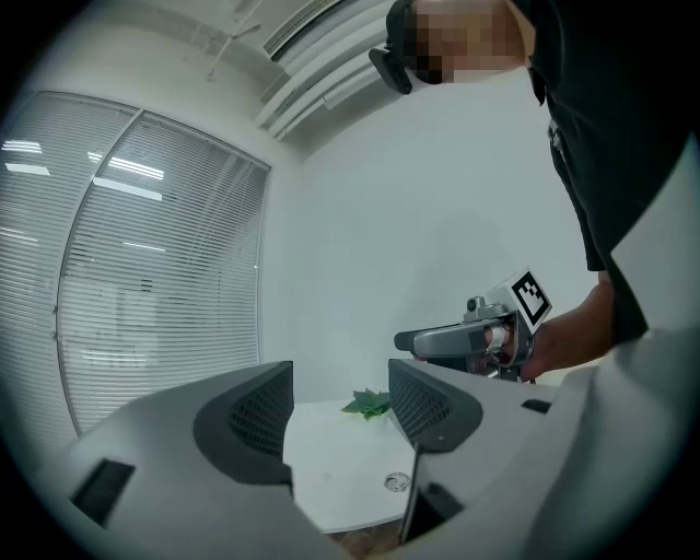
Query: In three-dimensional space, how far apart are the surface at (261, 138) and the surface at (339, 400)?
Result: Roughly 201.2 centimetres
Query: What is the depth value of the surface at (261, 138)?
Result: Roughly 109.1 centimetres
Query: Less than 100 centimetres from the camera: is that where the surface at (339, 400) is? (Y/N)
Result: Y
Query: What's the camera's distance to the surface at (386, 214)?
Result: Roughly 85.5 centimetres
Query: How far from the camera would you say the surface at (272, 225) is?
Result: Roughly 114.2 centimetres
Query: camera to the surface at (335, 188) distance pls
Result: Roughly 111.1 centimetres
